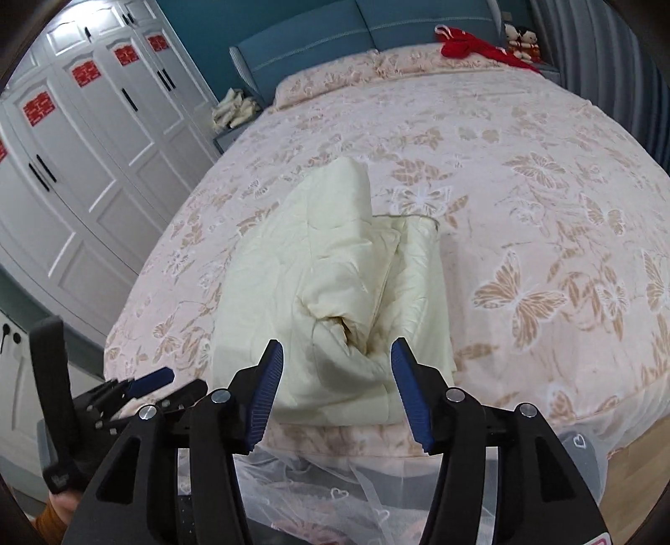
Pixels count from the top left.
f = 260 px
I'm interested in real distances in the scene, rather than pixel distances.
The straight-line distance between the spot at x=436, y=92 and the spot at x=490, y=382 is 101.0 cm.
The camera sees the puffy roll located at x=335, y=268 at a depth of 18.1 cm.
Taking the spot at x=346, y=491 as the reference, the spot at x=292, y=180 is farther away by 40.8 cm.
A straight line from the spot at x=292, y=180 to the puffy roll located at x=335, y=268 would be 52.3 cm long.
The depth offset of the spot at x=436, y=92 relative to the spot at x=228, y=408 is 67.6 cm.
Of the two, the spot at x=325, y=149 and the spot at x=490, y=382, the one nearest the camera is the spot at x=490, y=382.
The actual distance between the spot at x=325, y=149 and the spot at x=228, y=408 is close to 73.5 cm.
The depth of the spot at x=356, y=216 is 21.6 cm.
